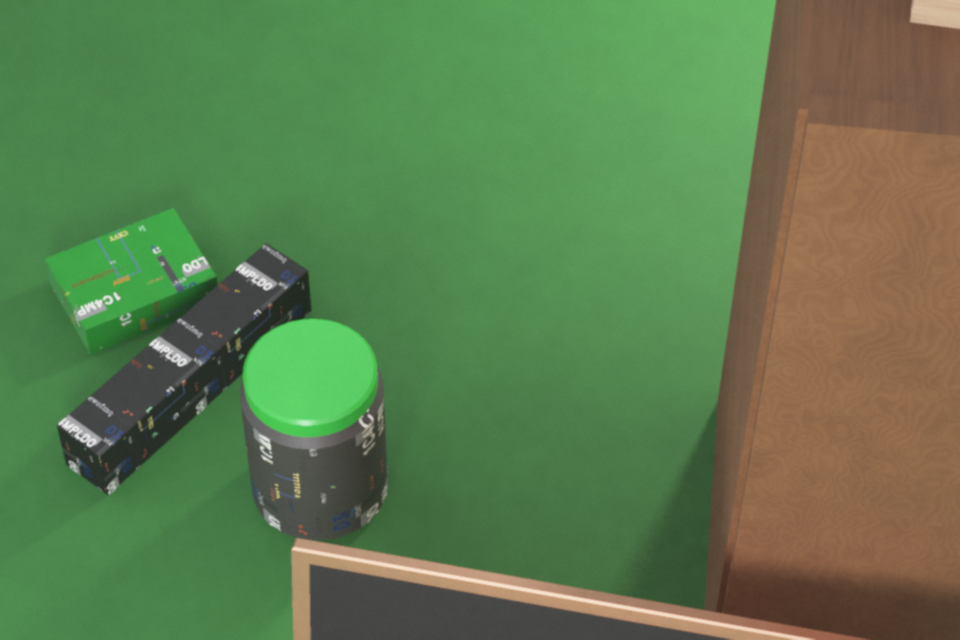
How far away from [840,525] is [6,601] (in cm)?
50.7

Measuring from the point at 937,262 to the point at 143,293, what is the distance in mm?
636

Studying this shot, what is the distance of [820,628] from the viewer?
116.8 cm

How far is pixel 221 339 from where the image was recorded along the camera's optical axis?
138.8 centimetres

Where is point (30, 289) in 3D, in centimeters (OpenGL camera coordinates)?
(-29.1, 2.0, -146.7)

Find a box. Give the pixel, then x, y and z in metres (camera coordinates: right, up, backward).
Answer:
(182, 369), at (-0.180, -0.030, -1.373)

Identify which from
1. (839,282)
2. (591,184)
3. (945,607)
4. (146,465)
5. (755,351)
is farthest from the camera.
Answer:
(591,184)

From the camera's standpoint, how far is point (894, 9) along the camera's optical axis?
3.030 feet

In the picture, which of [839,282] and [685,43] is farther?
[685,43]

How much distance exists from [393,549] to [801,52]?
53.0 cm

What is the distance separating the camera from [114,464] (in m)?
1.35

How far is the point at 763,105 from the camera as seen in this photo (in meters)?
1.18

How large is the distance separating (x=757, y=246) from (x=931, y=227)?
18.9 centimetres

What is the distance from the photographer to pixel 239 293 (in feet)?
4.63

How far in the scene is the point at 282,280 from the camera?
1417mm

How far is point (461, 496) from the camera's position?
1.37 meters

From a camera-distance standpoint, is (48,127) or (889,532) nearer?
(889,532)

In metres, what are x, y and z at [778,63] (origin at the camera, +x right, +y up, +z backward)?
(0.141, 0.121, -1.068)
